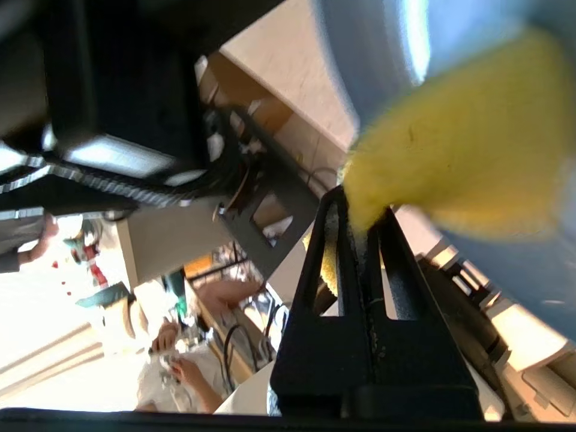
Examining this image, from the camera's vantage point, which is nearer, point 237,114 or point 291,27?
point 291,27

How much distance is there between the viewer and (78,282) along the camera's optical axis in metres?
1.70

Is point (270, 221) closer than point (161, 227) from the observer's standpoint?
Yes

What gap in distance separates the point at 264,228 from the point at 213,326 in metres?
1.59

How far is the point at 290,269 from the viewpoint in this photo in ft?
1.61

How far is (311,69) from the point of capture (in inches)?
14.31

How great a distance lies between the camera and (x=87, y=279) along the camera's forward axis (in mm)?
1728

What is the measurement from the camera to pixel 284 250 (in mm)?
499

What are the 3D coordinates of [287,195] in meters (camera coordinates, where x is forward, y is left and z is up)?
(0.488, 0.000, 0.025)

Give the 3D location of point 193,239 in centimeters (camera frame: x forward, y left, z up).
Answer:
(175.5, 41.7, -10.2)

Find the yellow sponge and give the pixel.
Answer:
(465, 137)

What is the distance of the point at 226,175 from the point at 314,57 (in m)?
0.19

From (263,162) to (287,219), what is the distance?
0.08 metres

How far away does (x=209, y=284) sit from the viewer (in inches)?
85.40

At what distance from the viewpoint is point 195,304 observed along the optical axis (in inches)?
81.19

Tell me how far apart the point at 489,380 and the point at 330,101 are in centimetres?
32.7

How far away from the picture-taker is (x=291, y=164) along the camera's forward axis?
0.48 metres
